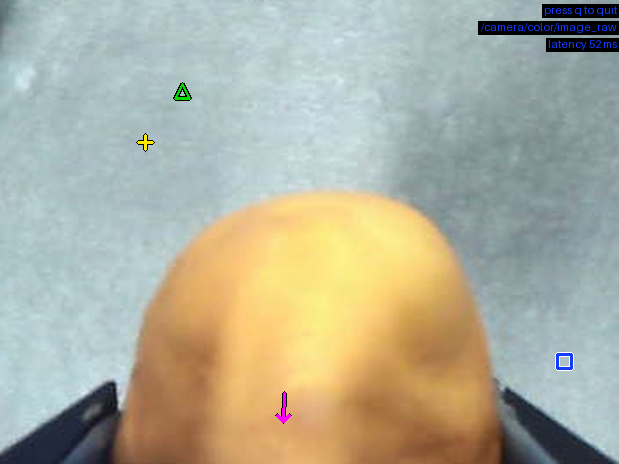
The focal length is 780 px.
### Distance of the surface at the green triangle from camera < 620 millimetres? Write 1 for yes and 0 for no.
1

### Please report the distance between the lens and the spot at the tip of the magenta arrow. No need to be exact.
89 millimetres or so.

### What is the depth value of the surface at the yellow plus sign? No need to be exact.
266 millimetres from the camera.

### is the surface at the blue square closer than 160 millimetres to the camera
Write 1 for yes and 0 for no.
0

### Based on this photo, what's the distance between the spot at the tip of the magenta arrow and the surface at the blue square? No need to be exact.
177 millimetres

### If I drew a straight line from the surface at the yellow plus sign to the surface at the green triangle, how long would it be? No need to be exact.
I get 21 millimetres.

